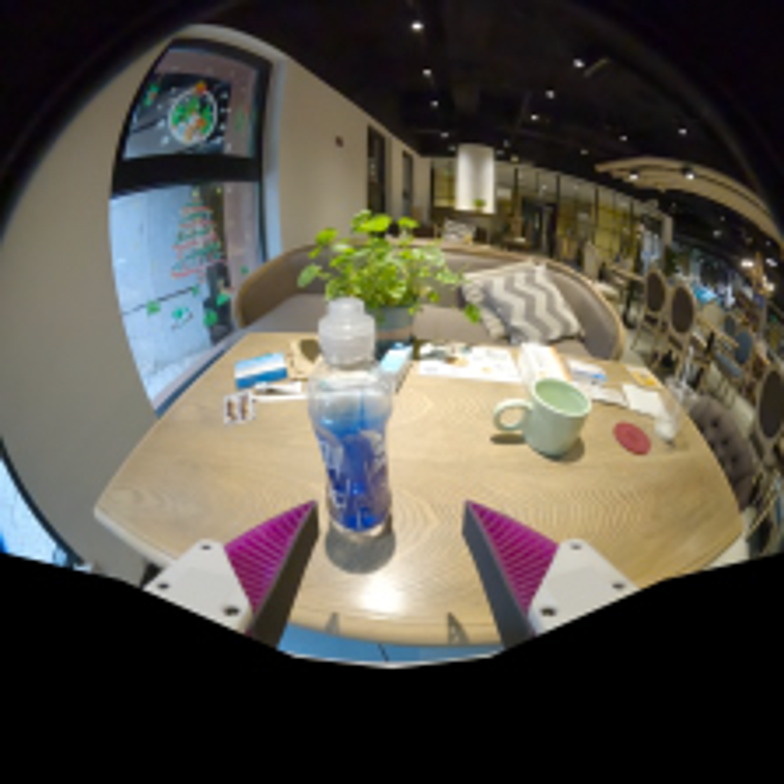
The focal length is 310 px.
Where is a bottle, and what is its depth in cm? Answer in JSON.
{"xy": [348, 397], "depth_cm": 21.6}
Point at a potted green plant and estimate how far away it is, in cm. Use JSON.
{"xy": [393, 278], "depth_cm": 54.4}
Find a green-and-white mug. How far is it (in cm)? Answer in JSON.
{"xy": [551, 421], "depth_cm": 38.3}
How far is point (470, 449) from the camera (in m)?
0.423
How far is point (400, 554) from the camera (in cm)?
28.7
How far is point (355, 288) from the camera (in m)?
0.576
